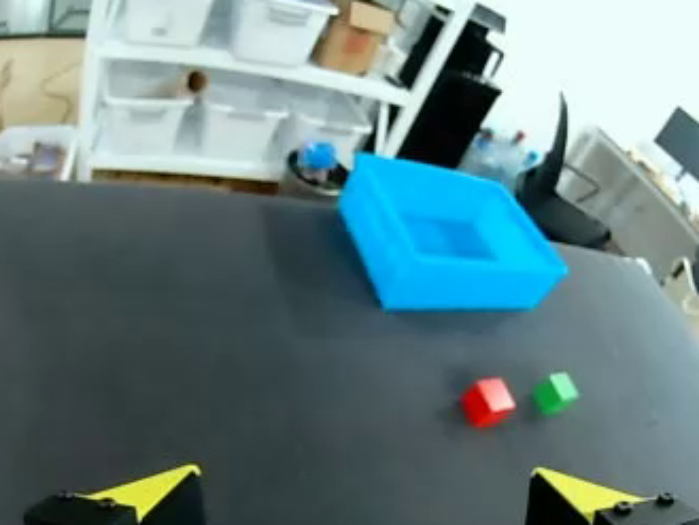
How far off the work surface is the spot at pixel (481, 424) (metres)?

around 0.000 m

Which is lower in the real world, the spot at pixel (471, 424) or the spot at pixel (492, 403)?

the spot at pixel (471, 424)

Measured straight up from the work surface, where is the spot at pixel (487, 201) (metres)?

around 0.047 m

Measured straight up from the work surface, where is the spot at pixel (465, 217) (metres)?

around 0.016 m

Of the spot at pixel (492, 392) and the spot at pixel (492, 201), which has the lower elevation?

the spot at pixel (492, 392)

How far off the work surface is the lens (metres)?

around 0.274 m

